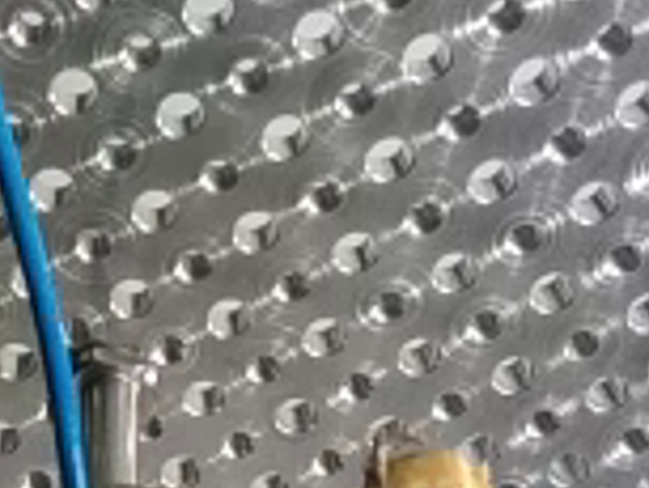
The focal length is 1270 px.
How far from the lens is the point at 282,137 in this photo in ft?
0.807

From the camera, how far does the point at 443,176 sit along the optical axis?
0.834ft

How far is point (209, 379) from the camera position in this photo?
26.9 cm

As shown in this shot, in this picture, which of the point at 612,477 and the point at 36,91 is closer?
the point at 36,91

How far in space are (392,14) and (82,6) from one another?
56 mm

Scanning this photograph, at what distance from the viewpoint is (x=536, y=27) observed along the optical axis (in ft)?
0.796

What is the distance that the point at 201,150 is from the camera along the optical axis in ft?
0.802

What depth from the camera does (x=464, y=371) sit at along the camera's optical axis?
27.7 cm

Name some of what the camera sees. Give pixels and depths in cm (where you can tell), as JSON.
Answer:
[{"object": "thin blue cable", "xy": [6, 176]}, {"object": "perforated counter", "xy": [583, 91], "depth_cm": 25.0}]

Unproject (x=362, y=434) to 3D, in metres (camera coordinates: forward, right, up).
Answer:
(0.281, 0.008, -0.042)

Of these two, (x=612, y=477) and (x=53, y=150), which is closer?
(x=53, y=150)

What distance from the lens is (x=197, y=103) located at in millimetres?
240

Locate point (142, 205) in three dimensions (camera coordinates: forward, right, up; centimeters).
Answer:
(24.8, -3.5, 0.8)

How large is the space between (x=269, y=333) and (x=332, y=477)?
0.041 m

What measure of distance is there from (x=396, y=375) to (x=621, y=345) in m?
0.046

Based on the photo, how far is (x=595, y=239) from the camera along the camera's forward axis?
0.871 ft

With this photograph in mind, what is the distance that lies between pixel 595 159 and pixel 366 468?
8.1 centimetres
